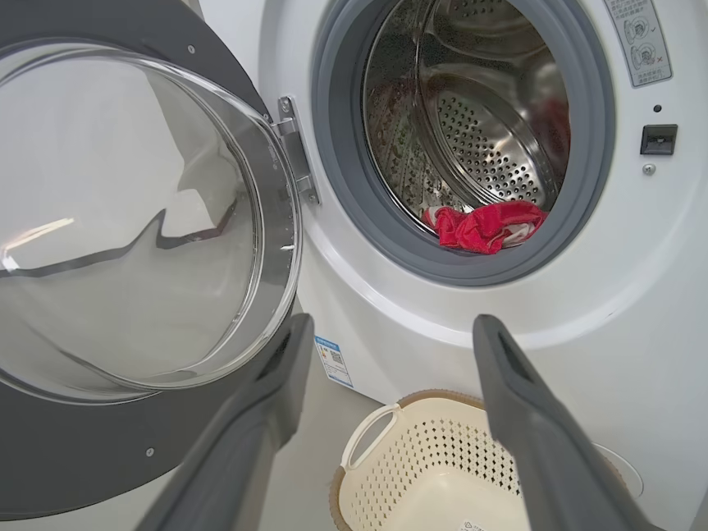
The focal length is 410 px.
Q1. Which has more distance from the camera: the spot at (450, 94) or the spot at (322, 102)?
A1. the spot at (450, 94)

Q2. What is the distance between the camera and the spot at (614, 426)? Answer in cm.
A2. 40.3 cm

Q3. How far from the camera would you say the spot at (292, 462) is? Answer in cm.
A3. 66.2 cm

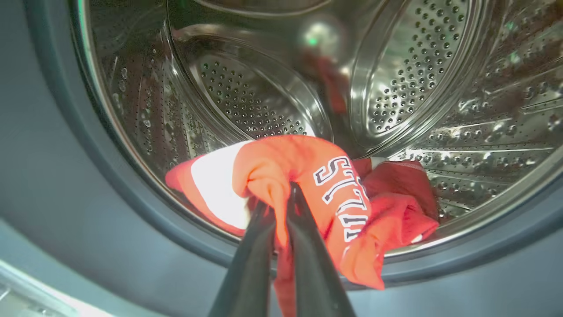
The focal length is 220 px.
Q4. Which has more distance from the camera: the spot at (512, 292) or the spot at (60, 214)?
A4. the spot at (512, 292)

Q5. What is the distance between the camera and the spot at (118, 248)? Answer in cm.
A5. 13.3 cm

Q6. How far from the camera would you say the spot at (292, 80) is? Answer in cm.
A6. 37.4 cm

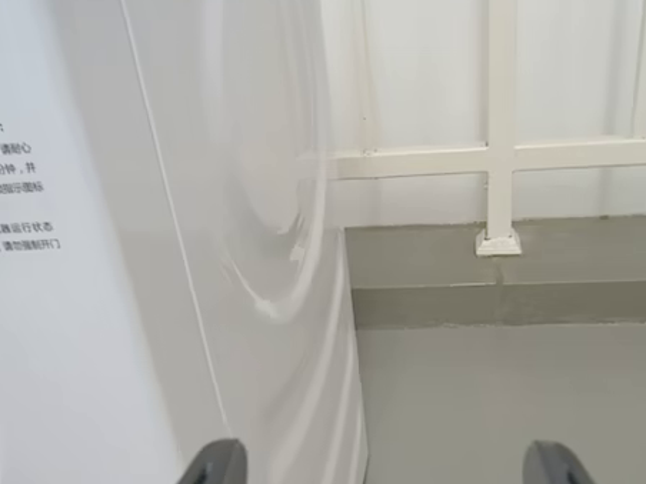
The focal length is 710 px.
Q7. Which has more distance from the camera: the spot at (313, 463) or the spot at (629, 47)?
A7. the spot at (629, 47)

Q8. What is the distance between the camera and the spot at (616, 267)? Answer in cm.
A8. 102.6 cm

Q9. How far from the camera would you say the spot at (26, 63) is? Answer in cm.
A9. 22.7 cm

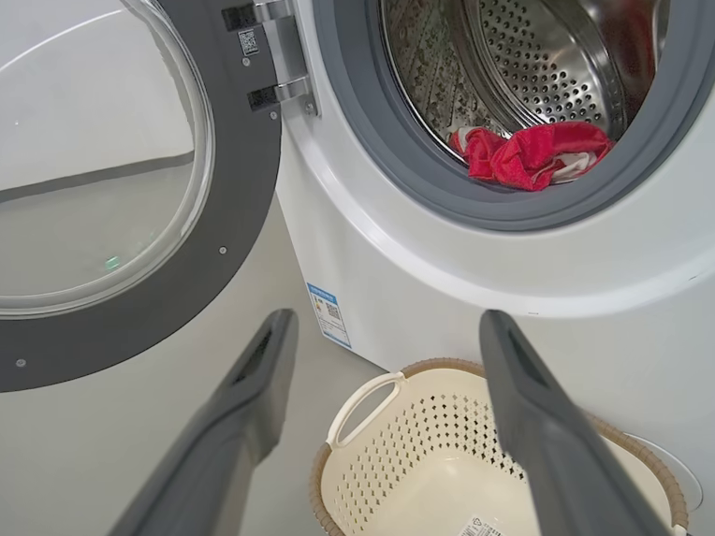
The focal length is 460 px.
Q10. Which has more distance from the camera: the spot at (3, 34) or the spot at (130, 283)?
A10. the spot at (130, 283)

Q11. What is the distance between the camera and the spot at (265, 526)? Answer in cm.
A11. 53.6 cm

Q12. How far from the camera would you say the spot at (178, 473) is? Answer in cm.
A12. 6.6 cm

